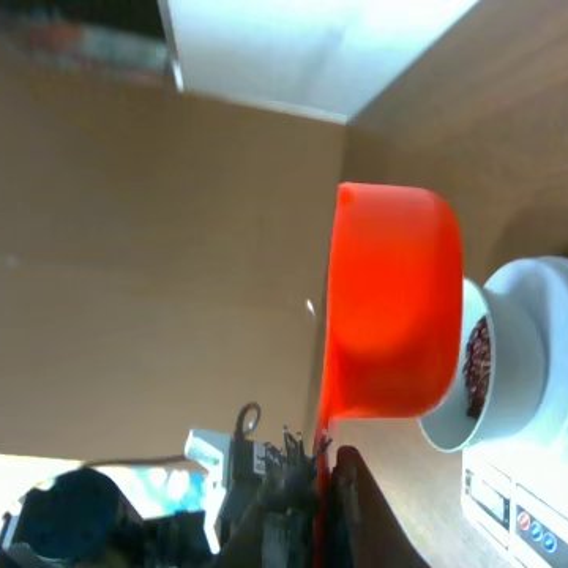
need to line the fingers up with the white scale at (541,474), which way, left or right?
Right

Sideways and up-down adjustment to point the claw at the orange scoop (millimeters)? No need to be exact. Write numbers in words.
Right thirteen millimetres, up twenty-nine millimetres

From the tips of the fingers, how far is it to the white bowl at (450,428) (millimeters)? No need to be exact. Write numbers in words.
Three hundred nine millimetres

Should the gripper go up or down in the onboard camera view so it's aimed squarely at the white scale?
Down

